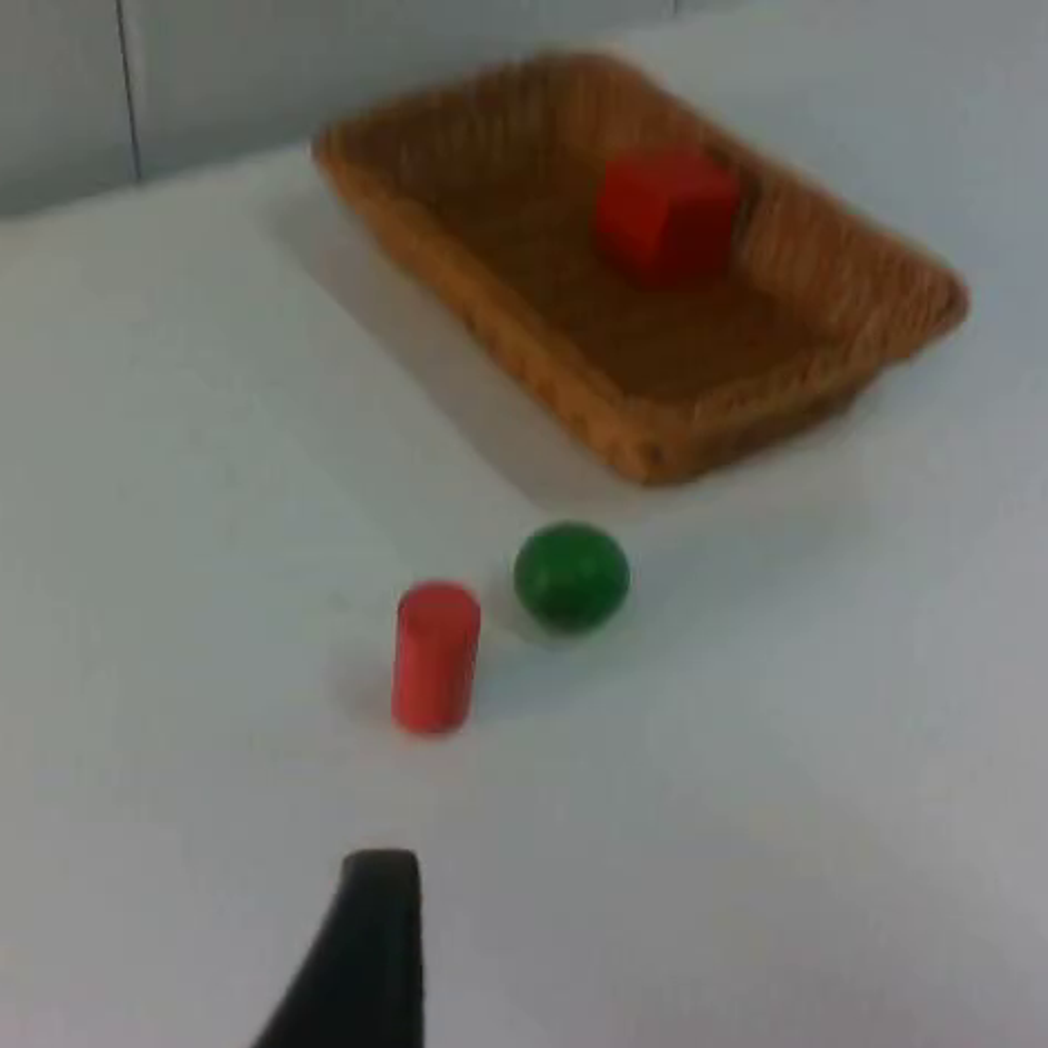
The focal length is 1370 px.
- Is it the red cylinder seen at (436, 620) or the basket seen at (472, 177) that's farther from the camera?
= basket
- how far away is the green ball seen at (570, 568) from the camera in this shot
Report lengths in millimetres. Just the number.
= 521
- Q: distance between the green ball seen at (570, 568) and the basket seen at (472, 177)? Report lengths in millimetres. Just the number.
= 326
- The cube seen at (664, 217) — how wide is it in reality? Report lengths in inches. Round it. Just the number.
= 3
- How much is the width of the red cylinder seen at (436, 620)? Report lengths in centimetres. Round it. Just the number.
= 3
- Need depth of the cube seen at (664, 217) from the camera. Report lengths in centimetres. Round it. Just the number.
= 66
